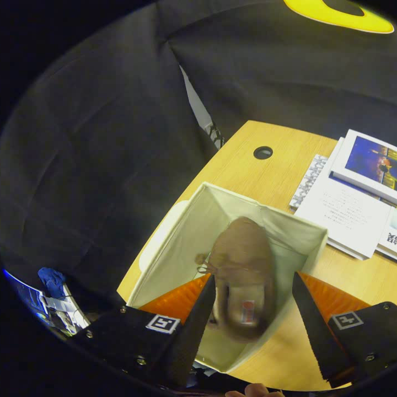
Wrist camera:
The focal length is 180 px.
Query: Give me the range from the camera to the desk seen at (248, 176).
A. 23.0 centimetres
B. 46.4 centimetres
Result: B
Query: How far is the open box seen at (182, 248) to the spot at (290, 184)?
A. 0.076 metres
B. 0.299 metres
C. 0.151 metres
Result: B
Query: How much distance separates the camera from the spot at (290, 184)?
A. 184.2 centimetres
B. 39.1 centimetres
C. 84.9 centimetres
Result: B
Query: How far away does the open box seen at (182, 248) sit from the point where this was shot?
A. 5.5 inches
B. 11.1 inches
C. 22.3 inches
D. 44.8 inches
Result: B
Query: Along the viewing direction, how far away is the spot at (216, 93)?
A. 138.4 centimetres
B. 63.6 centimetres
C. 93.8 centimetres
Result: B
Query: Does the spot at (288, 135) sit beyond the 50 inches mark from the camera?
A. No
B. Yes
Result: A
